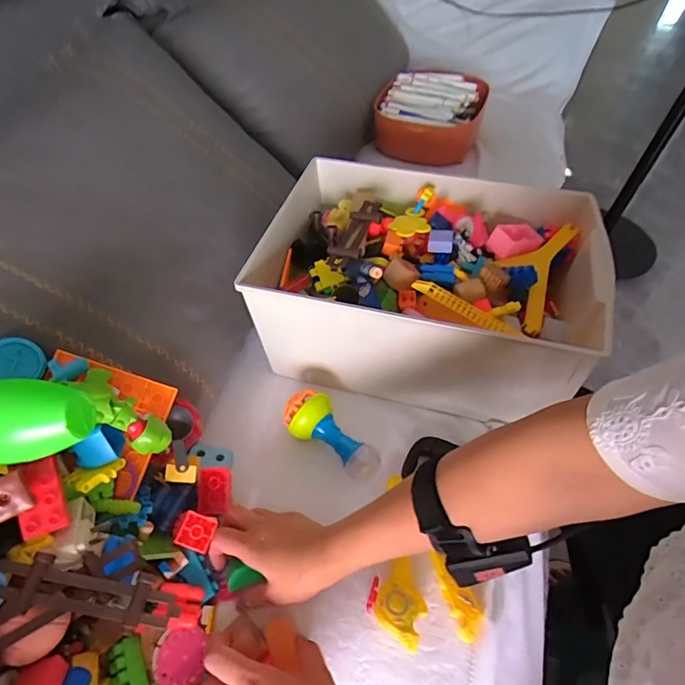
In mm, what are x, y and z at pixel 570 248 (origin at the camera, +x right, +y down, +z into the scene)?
(319, -131, 654)

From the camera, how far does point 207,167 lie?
679mm

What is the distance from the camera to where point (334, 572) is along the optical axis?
409mm

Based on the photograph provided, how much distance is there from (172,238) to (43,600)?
0.412 metres

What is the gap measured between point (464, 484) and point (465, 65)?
1442 mm

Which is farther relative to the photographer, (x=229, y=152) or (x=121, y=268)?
(x=229, y=152)

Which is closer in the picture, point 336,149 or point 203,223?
point 203,223

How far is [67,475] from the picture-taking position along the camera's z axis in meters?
0.435

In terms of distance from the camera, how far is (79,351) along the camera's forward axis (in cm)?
49.3

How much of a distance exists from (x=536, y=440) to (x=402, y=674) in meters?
0.286

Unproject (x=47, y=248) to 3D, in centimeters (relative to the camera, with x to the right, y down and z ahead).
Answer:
(-31.9, -10.1, 50.6)

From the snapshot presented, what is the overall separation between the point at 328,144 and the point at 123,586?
909 mm

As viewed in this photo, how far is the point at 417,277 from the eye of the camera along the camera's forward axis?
22.69 inches

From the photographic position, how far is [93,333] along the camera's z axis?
0.510 meters

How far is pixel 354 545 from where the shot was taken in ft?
1.320

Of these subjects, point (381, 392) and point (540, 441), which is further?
point (381, 392)

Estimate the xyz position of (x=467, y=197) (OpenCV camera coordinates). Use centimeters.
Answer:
(18.1, -21.1, 67.9)

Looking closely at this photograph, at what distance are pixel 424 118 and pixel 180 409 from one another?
0.775 metres

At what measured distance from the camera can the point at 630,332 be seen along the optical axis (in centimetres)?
139.8

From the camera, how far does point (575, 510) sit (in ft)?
1.057

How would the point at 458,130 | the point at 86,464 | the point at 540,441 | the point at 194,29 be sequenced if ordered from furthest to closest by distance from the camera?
the point at 458,130 → the point at 194,29 → the point at 86,464 → the point at 540,441

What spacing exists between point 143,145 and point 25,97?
137 millimetres

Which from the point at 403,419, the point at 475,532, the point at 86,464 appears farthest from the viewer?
the point at 403,419
